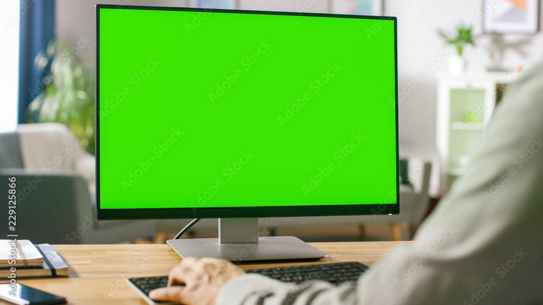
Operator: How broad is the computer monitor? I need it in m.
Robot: The computer monitor is approximately 0.54 m in width.
